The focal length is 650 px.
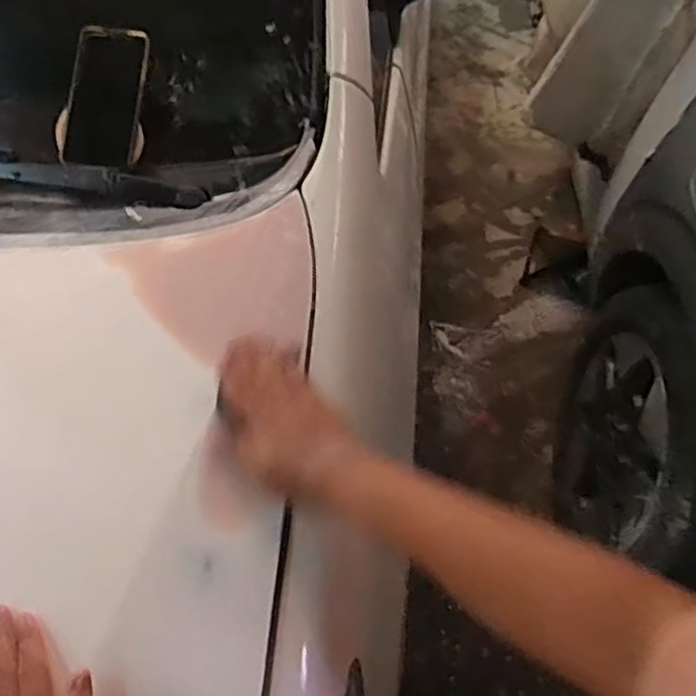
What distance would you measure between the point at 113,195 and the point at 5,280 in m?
0.147

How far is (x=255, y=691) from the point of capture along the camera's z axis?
52.3cm

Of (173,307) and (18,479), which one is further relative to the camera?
(173,307)

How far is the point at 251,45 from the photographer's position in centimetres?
77.3

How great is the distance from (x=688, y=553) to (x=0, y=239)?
3.938ft

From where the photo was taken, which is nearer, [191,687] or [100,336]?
[191,687]

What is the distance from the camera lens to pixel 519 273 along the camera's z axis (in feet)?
8.096

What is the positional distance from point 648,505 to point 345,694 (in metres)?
0.901

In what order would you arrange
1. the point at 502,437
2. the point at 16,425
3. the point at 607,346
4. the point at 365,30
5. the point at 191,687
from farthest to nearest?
the point at 502,437 → the point at 607,346 → the point at 365,30 → the point at 16,425 → the point at 191,687

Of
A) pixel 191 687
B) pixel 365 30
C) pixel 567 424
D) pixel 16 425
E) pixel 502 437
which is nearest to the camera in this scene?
pixel 191 687

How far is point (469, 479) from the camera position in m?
2.011

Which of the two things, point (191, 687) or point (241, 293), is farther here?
point (241, 293)

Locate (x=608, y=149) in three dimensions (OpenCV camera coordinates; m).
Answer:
(0.620, -0.479, 1.633)

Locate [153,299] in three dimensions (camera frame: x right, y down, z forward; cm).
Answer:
(-19.6, -4.9, 63.4)

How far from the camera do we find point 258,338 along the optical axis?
0.623 metres

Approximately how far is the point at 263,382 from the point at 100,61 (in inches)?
16.64

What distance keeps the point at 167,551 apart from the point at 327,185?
42.7cm

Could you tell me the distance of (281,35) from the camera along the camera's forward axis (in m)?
0.774

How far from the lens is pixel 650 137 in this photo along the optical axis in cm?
146.8

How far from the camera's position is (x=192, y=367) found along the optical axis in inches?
23.94

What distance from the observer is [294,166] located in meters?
0.727

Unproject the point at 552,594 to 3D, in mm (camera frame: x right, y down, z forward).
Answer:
(133, 162, 435)

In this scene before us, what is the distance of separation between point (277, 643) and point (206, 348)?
0.904ft
